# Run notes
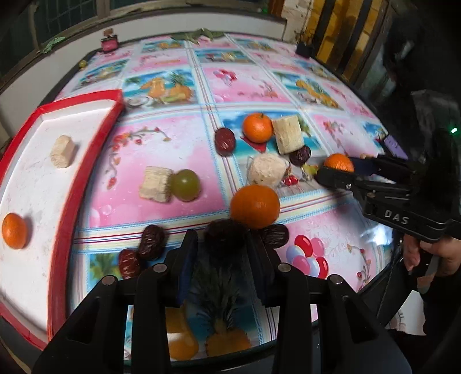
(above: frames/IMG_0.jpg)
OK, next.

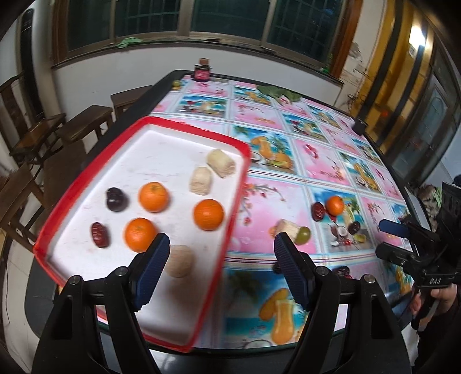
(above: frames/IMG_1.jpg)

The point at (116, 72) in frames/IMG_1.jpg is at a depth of 41.6in.
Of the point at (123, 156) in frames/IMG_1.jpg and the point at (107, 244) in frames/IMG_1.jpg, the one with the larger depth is the point at (123, 156) in frames/IMG_1.jpg.
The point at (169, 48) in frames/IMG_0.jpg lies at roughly 13.8in from the camera.
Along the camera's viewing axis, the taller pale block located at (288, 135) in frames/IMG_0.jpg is 6.3in out.
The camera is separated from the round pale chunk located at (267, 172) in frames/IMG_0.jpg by 5.6in.
